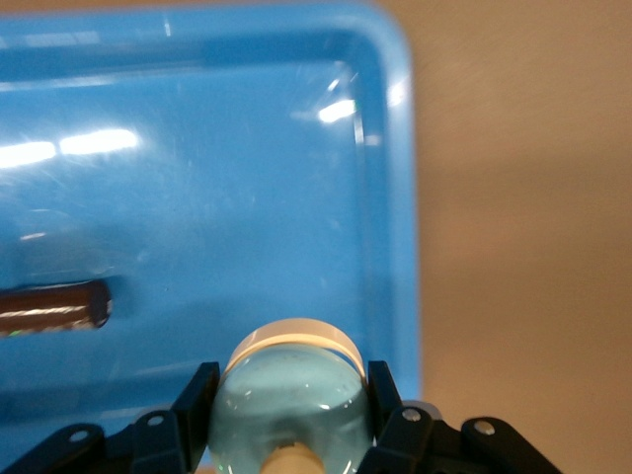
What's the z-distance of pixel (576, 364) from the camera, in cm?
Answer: Its depth is about 28 cm.
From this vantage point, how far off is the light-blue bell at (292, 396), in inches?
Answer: Looks like 5 in.
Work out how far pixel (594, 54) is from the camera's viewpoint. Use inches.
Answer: I'd estimate 9 in.
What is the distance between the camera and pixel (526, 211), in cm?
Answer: The depth is 26 cm.
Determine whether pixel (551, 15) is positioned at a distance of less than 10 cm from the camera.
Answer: No.
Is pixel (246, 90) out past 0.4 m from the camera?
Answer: No.
